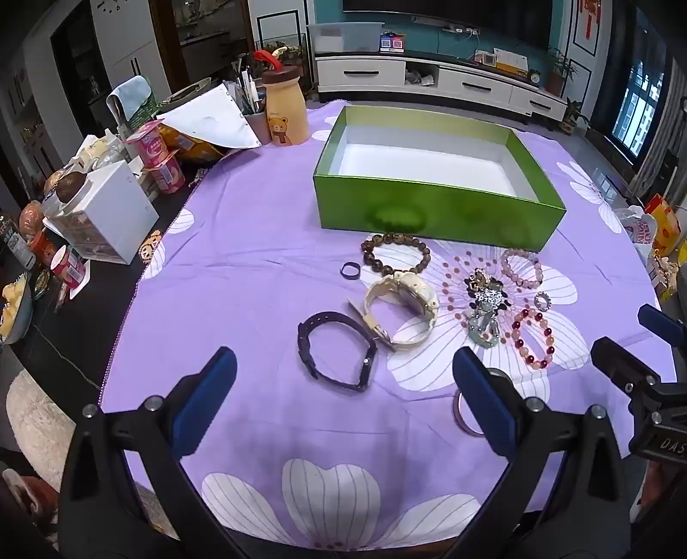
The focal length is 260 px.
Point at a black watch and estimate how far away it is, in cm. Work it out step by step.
Pixel: (309, 340)
Opposite edges: (297, 338), (374, 359)
Size in the image = sqrt((374 - 297)^2 + (359 - 338)^2) = 80 px
Actual size ≈ 6.5 cm
Depth = focal length * actual size / size in the image = 260 * 6.5 / 80 = 21.1 cm
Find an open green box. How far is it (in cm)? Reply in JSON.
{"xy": [430, 215], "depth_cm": 25.4}
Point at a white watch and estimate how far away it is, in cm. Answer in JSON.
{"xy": [412, 296], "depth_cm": 20.9}
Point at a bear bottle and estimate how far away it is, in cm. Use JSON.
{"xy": [285, 112], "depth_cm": 36.8}
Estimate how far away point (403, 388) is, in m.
0.195
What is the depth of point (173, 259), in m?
0.283
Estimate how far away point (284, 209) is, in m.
0.320
